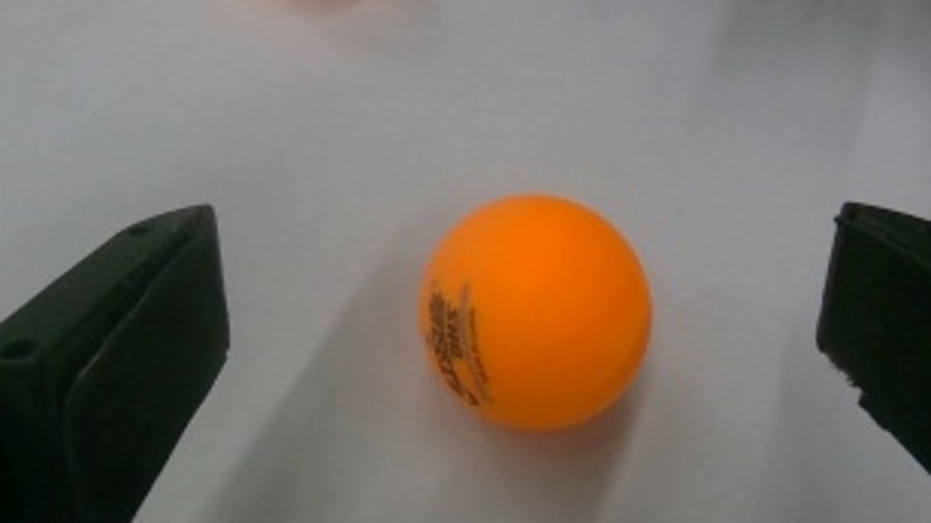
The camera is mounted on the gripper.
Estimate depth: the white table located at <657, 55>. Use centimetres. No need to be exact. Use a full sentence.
The depth of the white table located at <657, 55> is 20 cm.

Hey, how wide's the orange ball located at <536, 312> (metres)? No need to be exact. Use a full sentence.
To grasp the orange ball located at <536, 312>, the gripper must open about 0.04 m.

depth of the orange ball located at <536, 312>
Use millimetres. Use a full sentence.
Seen from the camera, the orange ball located at <536, 312> lies at a depth of 97 mm.

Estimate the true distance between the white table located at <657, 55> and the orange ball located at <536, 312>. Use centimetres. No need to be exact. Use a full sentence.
As the crow flies, the white table located at <657, 55> to the orange ball located at <536, 312> is 13 cm.

